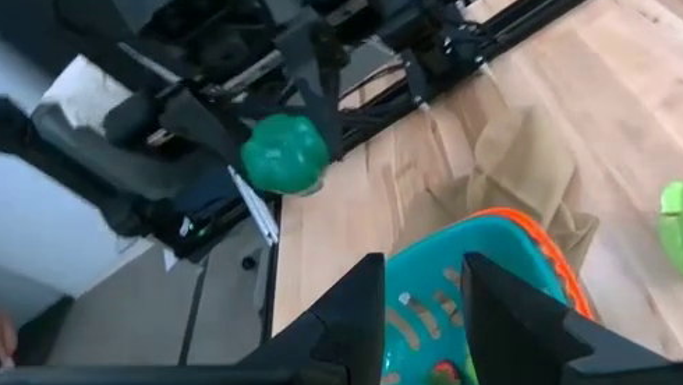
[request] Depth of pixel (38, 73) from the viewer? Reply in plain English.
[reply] 3.025 meters, roughly.
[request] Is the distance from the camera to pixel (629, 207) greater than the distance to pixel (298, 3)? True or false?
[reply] True.
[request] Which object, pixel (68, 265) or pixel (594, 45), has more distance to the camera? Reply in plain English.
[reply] The farther one is pixel (68, 265).
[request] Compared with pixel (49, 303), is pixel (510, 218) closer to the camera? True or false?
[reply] True.
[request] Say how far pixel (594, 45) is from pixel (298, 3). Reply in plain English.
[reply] I'd say 0.446 meters.
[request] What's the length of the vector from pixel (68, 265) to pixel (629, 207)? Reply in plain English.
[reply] Somewhere around 3.849 meters.
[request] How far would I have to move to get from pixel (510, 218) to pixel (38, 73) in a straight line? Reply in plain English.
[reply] 3.439 meters
